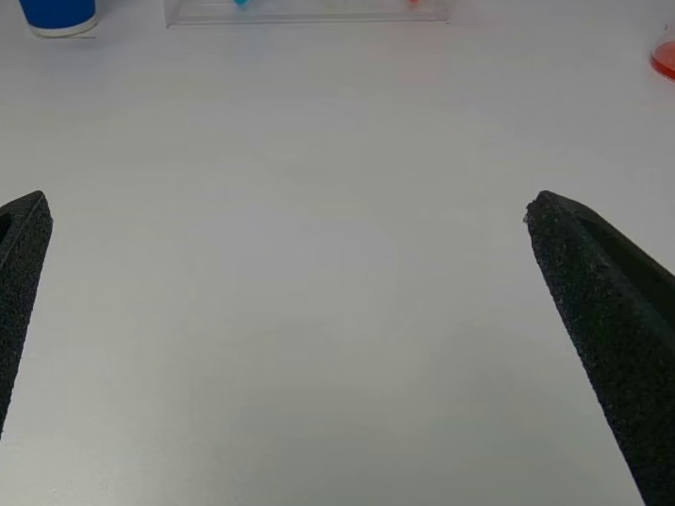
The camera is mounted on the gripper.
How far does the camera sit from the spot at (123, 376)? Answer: Somewhere near 242 mm.
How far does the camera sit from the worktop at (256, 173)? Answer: Somewhere near 348 mm.
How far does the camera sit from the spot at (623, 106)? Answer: Somewhere near 431 mm.
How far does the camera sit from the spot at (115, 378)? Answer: Somewhere near 241 mm.
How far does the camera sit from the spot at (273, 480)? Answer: Somewhere near 218 mm.
